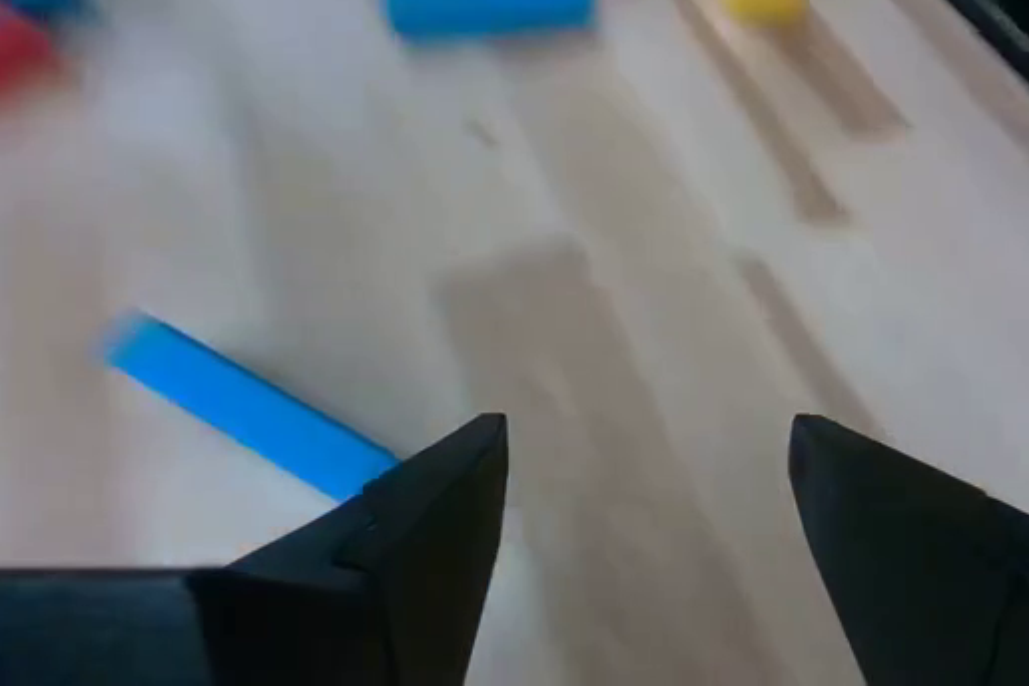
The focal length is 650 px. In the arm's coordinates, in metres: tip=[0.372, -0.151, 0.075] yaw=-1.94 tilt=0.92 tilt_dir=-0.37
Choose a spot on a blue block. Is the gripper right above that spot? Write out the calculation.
Blue block: pixel (246, 411)
Spot straight below the gripper: (635, 543)
Error right in the image ≈ -0.091 m
Error up in the image ≈ 0.022 m
Image right, in the arm's axes = (cos(yaw), sin(yaw)) = (cos(-1.94), sin(-1.94)) = (-0.361, -0.933)
Image up, in the arm's axes = (-sin(yaw), cos(yaw)) = (0.933, -0.361)
Move = error right * image right + error up * image up = -0.091 * (-0.361, -0.933) + 0.022 * (0.933, -0.361) = (0.053, 0.077) m
New position = tip + move = (0.372, -0.151) + (0.053, 0.077) = (0.425, -0.074) m
Distance to move = sqrt(0.053^2 + 0.077^2) = 0.093 m
Lined up (within 0.02 m)? 0.093 >= 0.02, so no
